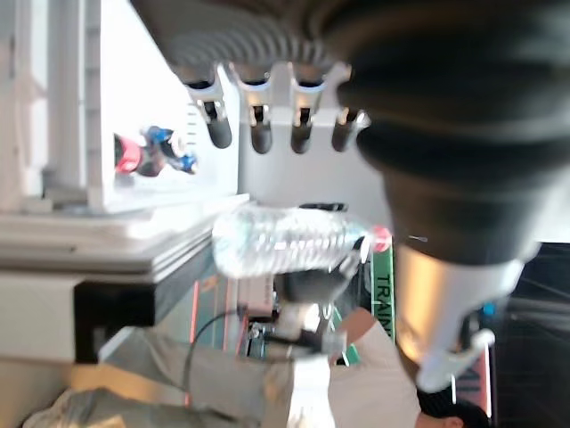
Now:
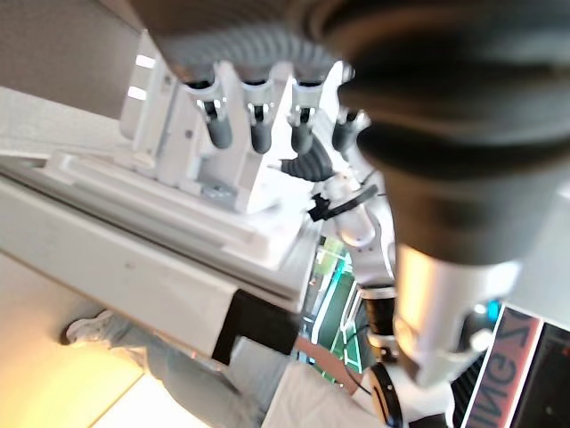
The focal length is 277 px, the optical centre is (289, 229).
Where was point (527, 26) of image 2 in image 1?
on the gripper
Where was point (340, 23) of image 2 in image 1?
on the gripper
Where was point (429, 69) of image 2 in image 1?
on the gripper
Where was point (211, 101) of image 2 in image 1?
on the gripper
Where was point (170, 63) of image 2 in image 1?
on the gripper
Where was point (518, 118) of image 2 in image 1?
on the gripper
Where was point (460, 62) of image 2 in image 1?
on the gripper
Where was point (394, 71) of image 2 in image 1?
on the gripper
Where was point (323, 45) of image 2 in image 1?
on the gripper
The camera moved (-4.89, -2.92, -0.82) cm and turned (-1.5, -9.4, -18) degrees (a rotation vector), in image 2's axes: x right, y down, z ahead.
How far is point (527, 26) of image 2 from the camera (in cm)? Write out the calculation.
Match in image 1: it moves with the camera, so can't triangulate
Depth ≈ 4.2 cm
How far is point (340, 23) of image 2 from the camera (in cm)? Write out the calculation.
Match in image 1: it moves with the camera, so can't triangulate
Depth ≈ 5.6 cm
